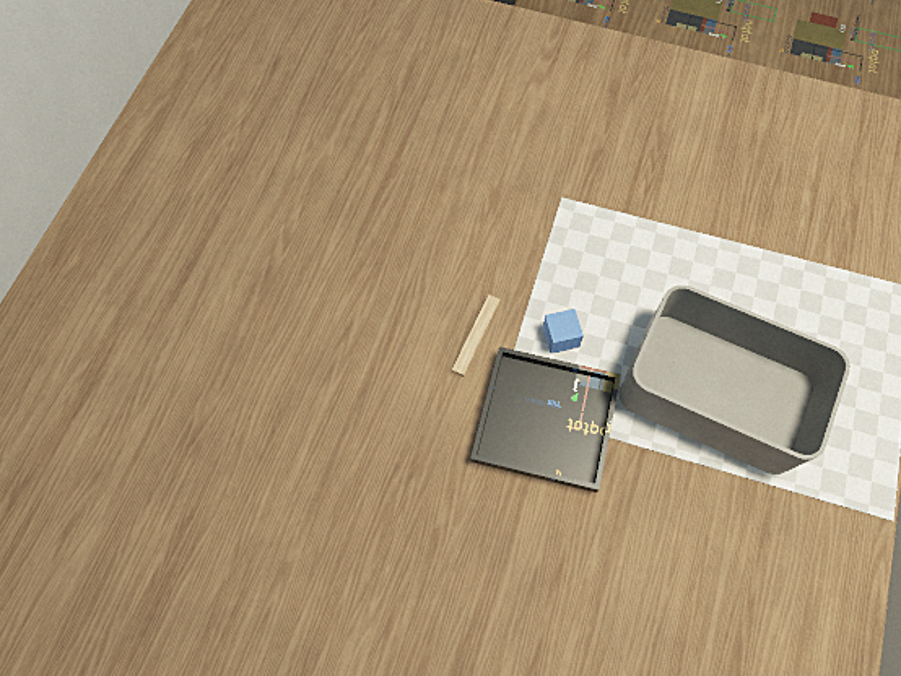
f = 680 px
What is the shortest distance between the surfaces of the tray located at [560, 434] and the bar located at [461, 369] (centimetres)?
2.5

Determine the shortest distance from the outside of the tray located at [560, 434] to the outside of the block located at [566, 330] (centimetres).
1.2

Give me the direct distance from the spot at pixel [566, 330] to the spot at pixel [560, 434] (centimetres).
11.8

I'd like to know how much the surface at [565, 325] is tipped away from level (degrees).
0

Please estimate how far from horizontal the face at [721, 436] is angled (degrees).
90

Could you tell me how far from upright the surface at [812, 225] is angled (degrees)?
90

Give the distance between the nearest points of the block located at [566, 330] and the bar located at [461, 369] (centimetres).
6.0

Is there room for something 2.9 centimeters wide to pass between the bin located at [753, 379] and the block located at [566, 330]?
yes

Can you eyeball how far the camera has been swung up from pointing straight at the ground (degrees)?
23

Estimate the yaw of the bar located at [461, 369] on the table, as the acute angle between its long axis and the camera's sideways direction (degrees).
65

